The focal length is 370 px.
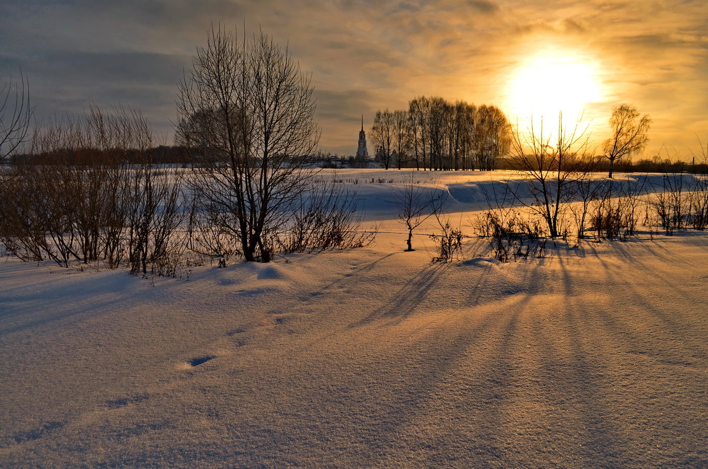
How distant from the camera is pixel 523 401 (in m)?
2.07

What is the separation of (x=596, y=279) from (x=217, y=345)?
4168 mm

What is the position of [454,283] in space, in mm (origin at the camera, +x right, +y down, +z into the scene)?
(1181, 578, 4355)

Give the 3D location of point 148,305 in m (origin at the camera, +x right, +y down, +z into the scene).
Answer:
(-2.08, 0.72, 3.73)

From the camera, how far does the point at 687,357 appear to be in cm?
245

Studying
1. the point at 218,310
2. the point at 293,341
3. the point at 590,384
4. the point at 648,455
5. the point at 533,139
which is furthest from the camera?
the point at 533,139

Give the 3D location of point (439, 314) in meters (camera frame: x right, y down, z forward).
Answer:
(0.81, 0.75, 3.47)

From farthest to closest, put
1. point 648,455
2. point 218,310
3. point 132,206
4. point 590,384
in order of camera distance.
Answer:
point 132,206 > point 218,310 > point 590,384 > point 648,455

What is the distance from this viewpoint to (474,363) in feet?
8.15

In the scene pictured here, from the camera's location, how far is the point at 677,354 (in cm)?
250

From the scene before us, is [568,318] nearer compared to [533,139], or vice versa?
[568,318]

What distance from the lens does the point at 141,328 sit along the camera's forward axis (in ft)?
10.6

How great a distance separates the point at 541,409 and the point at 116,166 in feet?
24.6

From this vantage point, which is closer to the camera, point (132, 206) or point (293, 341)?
point (293, 341)

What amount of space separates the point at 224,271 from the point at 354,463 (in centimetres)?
368

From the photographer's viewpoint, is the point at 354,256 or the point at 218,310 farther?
the point at 354,256

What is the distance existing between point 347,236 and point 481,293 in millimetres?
5198

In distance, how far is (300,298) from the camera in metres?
4.04

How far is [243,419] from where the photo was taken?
1991 millimetres

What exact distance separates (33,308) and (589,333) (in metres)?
5.04

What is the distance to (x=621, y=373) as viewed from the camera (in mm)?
2299

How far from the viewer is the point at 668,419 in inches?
74.1

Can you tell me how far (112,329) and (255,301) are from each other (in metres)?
1.26
